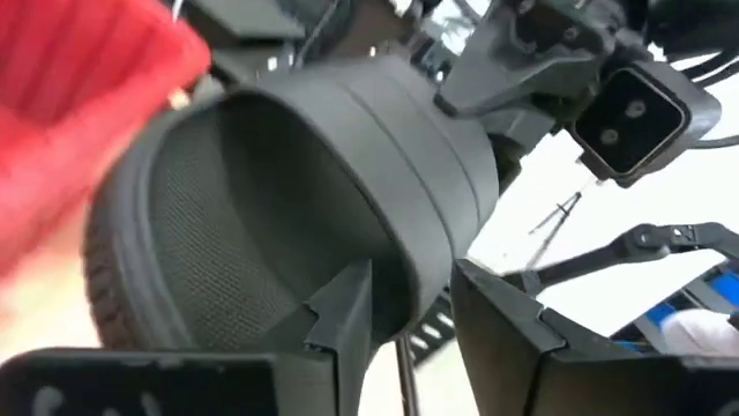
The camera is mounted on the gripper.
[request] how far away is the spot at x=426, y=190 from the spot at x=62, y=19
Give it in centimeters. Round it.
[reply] Straight line: 47 centimeters.
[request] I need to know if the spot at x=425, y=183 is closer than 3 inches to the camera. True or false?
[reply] false
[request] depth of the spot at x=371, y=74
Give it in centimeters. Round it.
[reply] Roughly 13 centimeters from the viewpoint.
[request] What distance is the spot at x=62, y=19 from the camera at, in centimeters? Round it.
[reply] Close to 39 centimeters.
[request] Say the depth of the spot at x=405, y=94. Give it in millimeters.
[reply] Depth: 136 millimeters.
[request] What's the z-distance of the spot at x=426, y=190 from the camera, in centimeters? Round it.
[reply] That's 12 centimeters.
